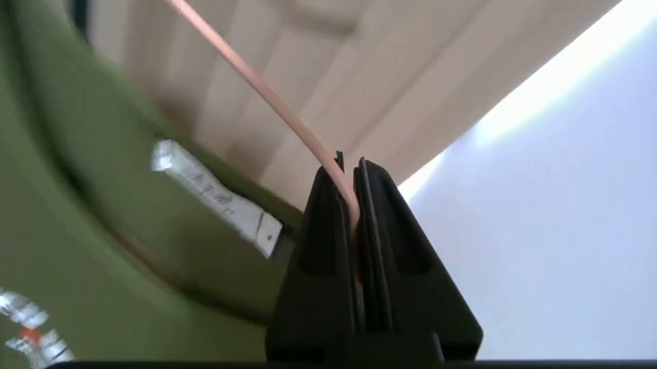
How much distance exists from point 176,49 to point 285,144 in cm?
33.6

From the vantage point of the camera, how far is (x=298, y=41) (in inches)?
24.25

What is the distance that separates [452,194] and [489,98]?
264 millimetres

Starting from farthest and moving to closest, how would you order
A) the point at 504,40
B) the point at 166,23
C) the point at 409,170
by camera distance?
the point at 409,170 > the point at 504,40 > the point at 166,23

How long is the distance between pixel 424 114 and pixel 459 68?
14.7 centimetres

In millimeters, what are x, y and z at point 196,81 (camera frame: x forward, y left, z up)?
(630, 252, 200)

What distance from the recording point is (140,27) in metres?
0.53

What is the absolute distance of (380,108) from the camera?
2.644 ft

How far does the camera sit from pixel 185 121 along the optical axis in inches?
27.93

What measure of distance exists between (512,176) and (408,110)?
301 mm

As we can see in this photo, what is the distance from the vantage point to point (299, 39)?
61.2cm

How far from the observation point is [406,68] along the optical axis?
2.359 feet

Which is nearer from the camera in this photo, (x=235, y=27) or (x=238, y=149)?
(x=235, y=27)

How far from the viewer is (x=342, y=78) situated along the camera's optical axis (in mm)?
709

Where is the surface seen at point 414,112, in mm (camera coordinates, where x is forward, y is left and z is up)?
(835, -211, 187)

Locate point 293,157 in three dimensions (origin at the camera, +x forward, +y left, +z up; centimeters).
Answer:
(88.9, 9.6, 7.8)

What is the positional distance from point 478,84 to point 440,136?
0.614ft

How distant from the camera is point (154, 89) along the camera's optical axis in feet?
2.05

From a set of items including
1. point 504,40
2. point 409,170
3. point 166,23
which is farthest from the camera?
point 409,170

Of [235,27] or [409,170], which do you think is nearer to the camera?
[235,27]

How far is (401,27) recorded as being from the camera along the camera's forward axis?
63.3cm

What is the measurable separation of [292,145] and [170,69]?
1.087 feet
